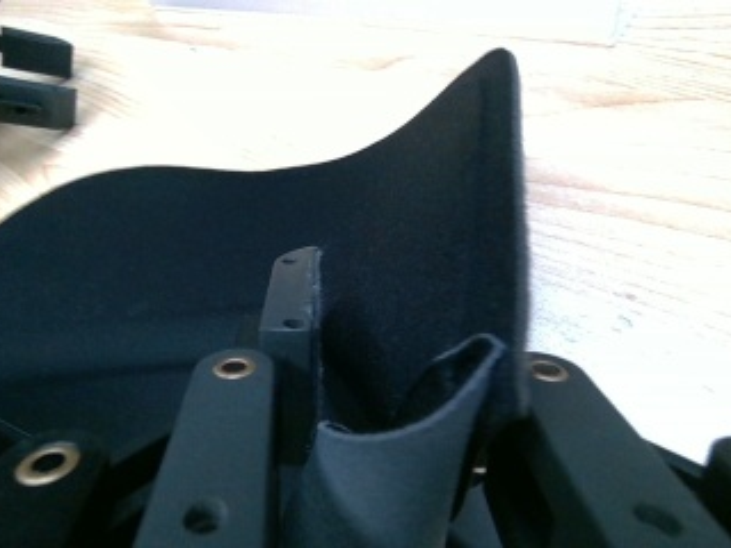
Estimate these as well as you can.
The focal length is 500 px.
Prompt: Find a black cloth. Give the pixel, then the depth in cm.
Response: (181, 263), 18.3 centimeters

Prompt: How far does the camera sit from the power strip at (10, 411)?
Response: not in frame

